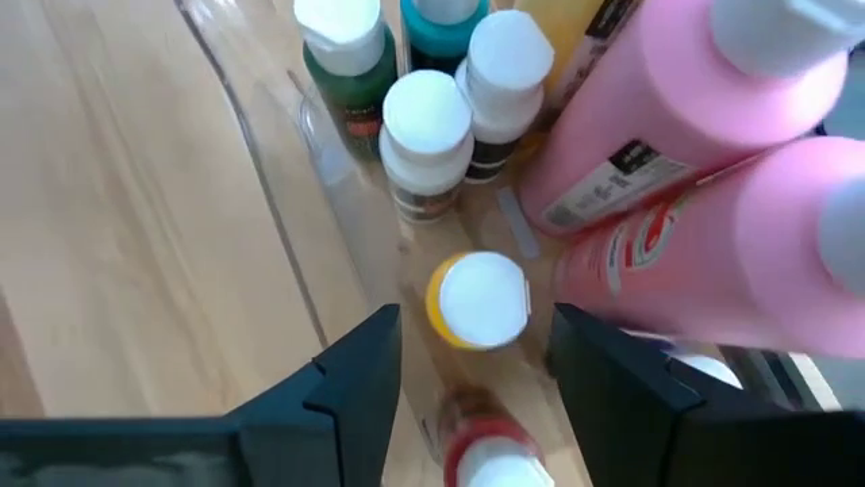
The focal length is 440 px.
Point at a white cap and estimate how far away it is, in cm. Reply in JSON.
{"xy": [476, 300], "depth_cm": 12.3}
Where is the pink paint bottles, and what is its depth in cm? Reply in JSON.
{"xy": [689, 149], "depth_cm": 10.6}
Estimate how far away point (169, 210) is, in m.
0.225
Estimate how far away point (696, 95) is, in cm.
9.7
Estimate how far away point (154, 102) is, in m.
0.233
